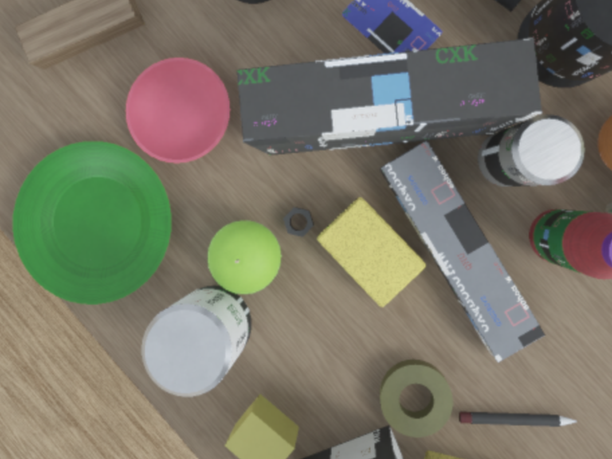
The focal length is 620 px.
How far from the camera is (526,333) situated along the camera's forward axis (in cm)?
56.1

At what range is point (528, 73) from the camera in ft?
1.415

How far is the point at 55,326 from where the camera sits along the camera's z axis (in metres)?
1.006

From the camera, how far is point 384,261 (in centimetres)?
56.3

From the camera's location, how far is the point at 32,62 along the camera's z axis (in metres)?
0.587

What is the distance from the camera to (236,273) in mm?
553

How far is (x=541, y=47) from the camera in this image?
521 millimetres

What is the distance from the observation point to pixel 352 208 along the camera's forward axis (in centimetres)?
56.2
